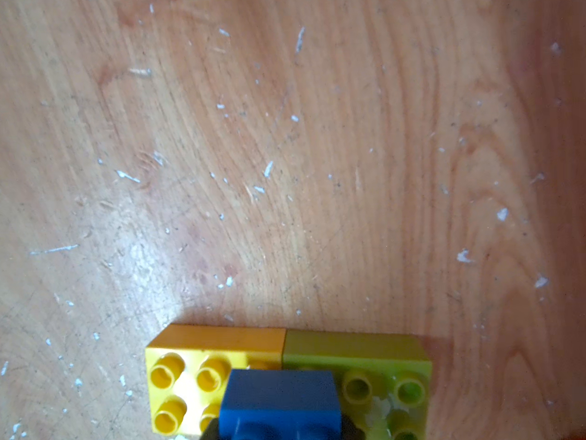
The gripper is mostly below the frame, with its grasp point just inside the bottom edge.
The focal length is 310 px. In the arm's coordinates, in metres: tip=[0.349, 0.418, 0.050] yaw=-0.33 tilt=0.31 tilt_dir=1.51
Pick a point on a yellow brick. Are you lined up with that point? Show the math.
Yellow brick: pixel (193, 355)
Spot straight below the gripper: (284, 437)
Gap right in the picture ≈ -0.033 m
Gap up in the picture ≈ 0.016 m
Picture right, in the arm's axes = (cos(yaw), sin(yaw)) = (cos(-0.33), sin(-0.33)) = (0.946, -0.324)
Picture up, in the arm's axes = (-sin(yaw), cos(yaw)) = (0.324, 0.946)
Move = gap right × picture right + gap up × picture up = -0.033 × (0.946, -0.324) + 0.016 × (0.324, 0.946) = (-0.026, 0.026) m
Target = tip + move = (0.349, 0.418) + (-0.026, 0.026) = (0.323, 0.444) m
Length of the move = √((-0.026)² + 0.026²) = 0.037 m
Lined up (within 0.02 m)? 0.037 ≥ 0.02, so no
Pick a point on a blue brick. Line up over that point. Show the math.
Blue brick: pixel (279, 411)
Spot straight below the gripper: (284, 437)
Gap right in the picture ≈ 0.000 m
Gap up in the picture ≈ 0.019 m
Picture right, in the arm's axes = (cos(yaw), sin(yaw)) = (cos(-0.33), sin(-0.33)) = (0.946, -0.324)
Picture up, in the arm's axes = (-sin(yaw), cos(yaw)) = (0.324, 0.946)
Move = gap right × picture right + gap up × picture up = 0.000 × (0.946, -0.324) + 0.019 × (0.324, 0.946) = (0.006, 0.018) m
Target = tip + move = (0.349, 0.418) + (0.006, 0.018) = (0.355, 0.436) m
Length of the move = √(0.006² + 0.018²) = 0.019 m
Lined up before moving (within 0.02 m)? 0.019 < 0.02, so yes
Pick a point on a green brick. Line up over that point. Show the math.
Green brick: pixel (381, 365)
Spot straight below the gripper: (284, 437)
Gap right in the picture ≈ 0.031 m
Gap up in the picture ≈ 0.016 m
Picture right, in the arm's axes = (cos(yaw), sin(yaw)) = (cos(-0.33), sin(-0.33)) = (0.946, -0.324)
Picture up, in the arm's axes = (-sin(yaw), cos(yaw)) = (0.324, 0.946)
Move = gap right × picture right + gap up × picture up = 0.031 × (0.946, -0.324) + 0.016 × (0.324, 0.946) = (0.035, 0.005) m
Target = tip + move = (0.349, 0.418) + (0.035, 0.005) = (0.384, 0.423) m
Length of the move = √(0.035² + 0.005²) = 0.035 m
Lined up before moving (within 0.02 m)? 0.035 ≥ 0.02, so no
